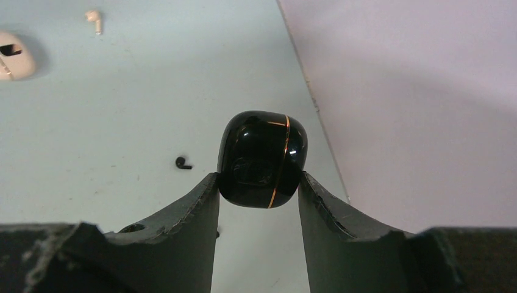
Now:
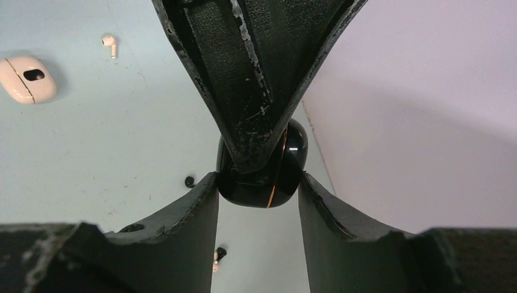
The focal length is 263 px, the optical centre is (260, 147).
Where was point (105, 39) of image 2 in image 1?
[88, 14]
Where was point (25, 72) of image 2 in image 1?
[1, 48]
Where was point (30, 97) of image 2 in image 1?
[7, 73]
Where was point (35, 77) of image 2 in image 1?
[12, 52]
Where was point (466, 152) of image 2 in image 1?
[483, 134]
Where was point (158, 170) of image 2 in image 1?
[148, 150]
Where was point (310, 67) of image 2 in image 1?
moved
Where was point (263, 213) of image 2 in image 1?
hidden
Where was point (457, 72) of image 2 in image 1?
[476, 43]
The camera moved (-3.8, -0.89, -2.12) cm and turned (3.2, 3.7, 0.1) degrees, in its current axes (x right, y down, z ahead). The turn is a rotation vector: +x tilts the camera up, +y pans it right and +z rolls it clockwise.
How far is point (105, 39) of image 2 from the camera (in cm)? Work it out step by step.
In image 1: (88, 14)
Lens distortion: small
Corrected for the turn = (88, 14) rotated by (-3.2, -3.7, -0.1) degrees = (68, 27)
Shift in x = 68 - 105 = -37 px
Pixels from centre = 68 - 260 = -192 px
Depth = (focal length · move right - pixels from centre · move ahead) / shift = (263 · (-3.8) - (-192) · (-2.12)) / (-37) = (-999.4 - 407.04) / (-37) = -1406.44 / (-37) = 38.0 cm
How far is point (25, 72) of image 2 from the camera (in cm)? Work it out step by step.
In image 1: (1, 48)
Lens distortion: small
Corrected for the turn = (1, 48) rotated by (-3.2, -3.7, -0.1) degrees = (-29, 59)
Shift in x = -29 - 25 = -54 px
Pixels from centre = -29 - 260 = -289 px
Depth = (focal length · move right - pixels from centre · move ahead) / shift = (263 · (-3.8) - (-289) · (-2.12)) / (-54) = (-999.4 - 612.68) / (-54) = -1612.08 / (-54) = 29.9 cm
